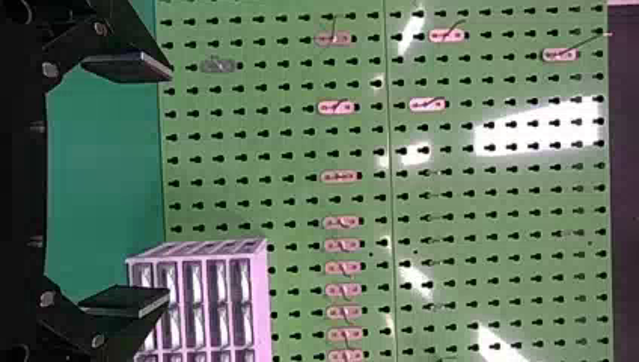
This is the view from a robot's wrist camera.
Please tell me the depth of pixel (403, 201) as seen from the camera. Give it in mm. Approximately 710 mm
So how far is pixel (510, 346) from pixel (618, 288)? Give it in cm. Approximately 113.2 cm
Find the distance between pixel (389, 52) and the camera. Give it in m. Approximately 0.704 m
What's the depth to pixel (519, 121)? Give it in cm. Approximately 71.3 cm
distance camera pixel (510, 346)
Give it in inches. Approximately 28.5 in
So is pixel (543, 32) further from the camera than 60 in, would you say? Nope
